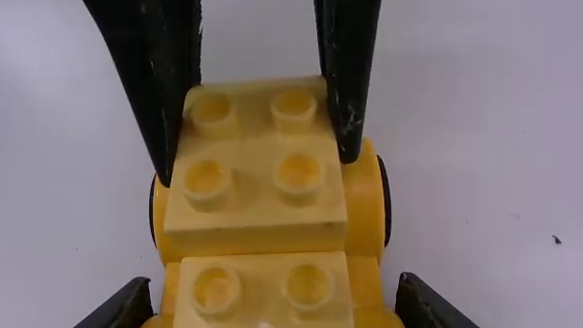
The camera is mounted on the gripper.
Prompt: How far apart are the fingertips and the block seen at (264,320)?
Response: roughly 32 mm

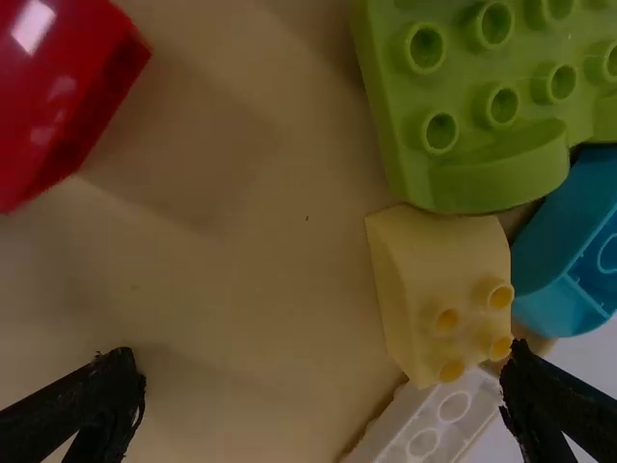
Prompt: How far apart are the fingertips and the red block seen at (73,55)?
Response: roughly 81 mm

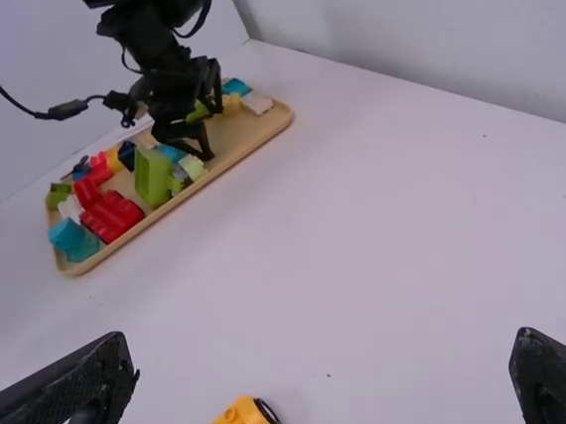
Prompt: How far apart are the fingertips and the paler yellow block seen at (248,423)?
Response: roughly 207 mm

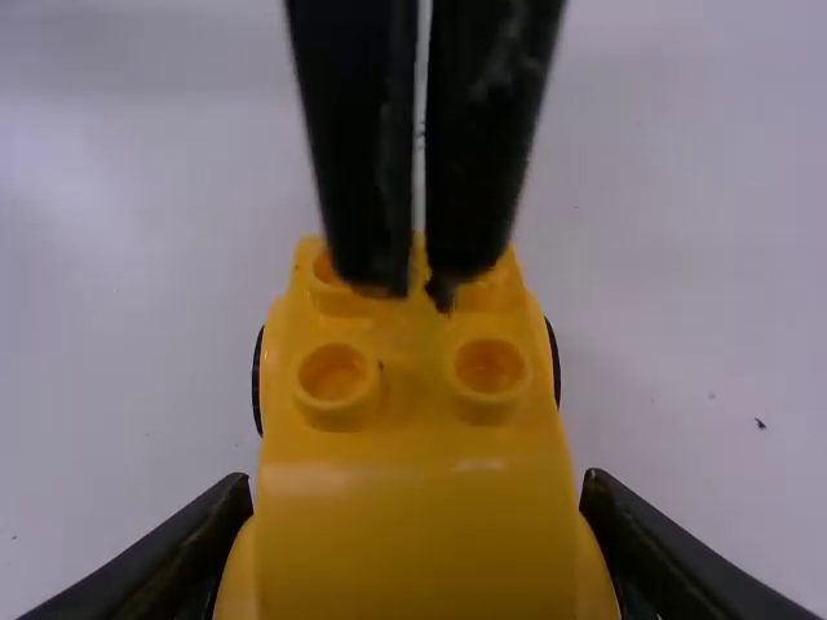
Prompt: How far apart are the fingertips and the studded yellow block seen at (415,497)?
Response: roughly 43 mm

